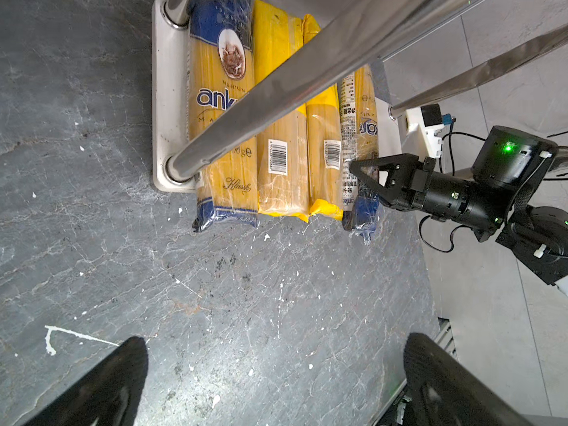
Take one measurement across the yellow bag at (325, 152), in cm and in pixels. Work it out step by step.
Real size ≈ 4.7 cm
Edges: (307, 153), (341, 152)
Size in pixels = √((341 − 307)² + (153 − 152)²) = 34 px
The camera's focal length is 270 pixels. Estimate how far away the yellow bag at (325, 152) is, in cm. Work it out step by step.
Distance from the camera = focal length × real size / size in pixels = 270 × 4.7 / 34 = 37.3 cm
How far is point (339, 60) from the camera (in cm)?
10.5
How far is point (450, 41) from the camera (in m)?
0.657
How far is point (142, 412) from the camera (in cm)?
27.2
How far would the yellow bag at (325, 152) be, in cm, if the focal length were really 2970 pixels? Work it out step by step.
Distance from the camera = focal length × real size / size in pixels = 2970 × 4.7 / 34 = 410.6 cm
